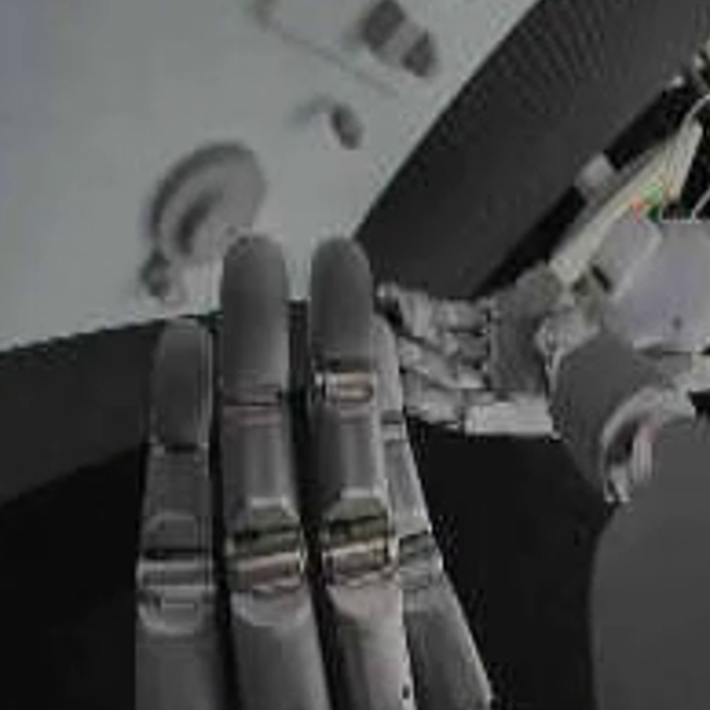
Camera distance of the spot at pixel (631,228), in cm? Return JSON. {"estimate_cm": 27.4}
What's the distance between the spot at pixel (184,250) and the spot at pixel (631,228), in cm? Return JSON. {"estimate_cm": 25.8}
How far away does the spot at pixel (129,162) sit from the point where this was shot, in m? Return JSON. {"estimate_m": 0.202}
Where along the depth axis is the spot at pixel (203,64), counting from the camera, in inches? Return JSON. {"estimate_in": 7.5}
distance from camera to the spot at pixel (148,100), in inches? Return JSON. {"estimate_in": 7.4}
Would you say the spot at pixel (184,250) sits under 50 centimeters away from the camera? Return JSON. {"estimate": true}
